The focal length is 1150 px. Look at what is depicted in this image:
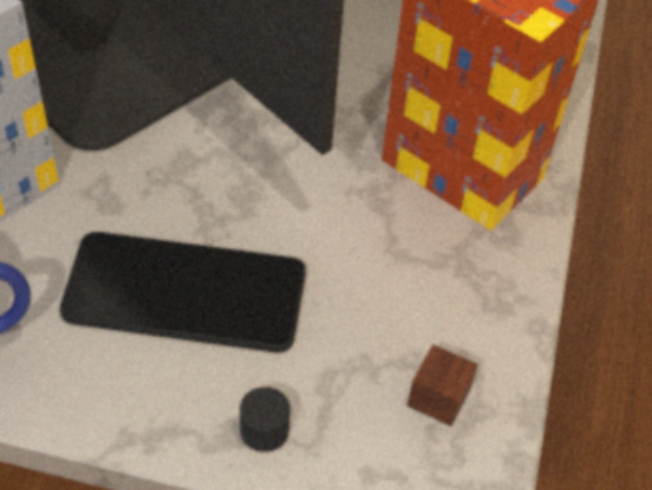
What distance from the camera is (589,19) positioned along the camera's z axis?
0.689m

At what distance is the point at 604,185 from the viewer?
65.89 inches

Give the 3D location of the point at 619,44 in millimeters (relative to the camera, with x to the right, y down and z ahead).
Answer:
(462, -315, 1861)

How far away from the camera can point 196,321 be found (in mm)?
707

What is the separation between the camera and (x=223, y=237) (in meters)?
0.759

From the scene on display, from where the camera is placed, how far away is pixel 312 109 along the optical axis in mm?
685

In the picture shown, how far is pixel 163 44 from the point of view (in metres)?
0.857

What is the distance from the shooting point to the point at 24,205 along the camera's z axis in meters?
0.765

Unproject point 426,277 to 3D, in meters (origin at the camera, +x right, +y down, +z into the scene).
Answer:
(0.065, 0.021, 0.747)

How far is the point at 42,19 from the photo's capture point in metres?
0.866

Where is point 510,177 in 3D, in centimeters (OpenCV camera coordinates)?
(11.7, -4.3, 74.0)

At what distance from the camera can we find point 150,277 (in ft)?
2.381
